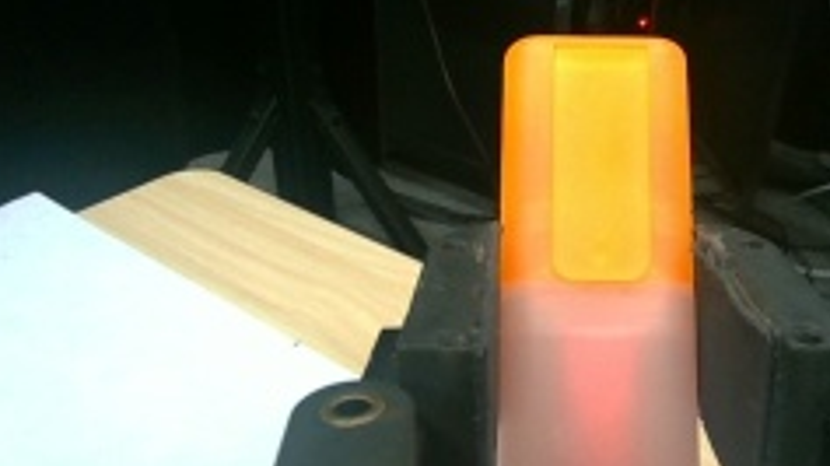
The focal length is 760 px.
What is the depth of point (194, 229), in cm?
42.2
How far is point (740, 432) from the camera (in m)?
0.080
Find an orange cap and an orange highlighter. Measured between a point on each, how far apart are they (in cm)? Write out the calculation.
Orange cap: pixel (597, 152), depth ≈ 9.5 cm
Orange highlighter: pixel (597, 425), depth ≈ 8.6 cm
Difference in the image plane ≈ 3.2 cm
Depth difference = 9.5 − 8.6 = 0.9 cm
Straight-line distance = √(difference in the image plane² + depth difference²) = √(3.2² + 0.9²) = 3.3 cm
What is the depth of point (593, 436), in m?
0.086
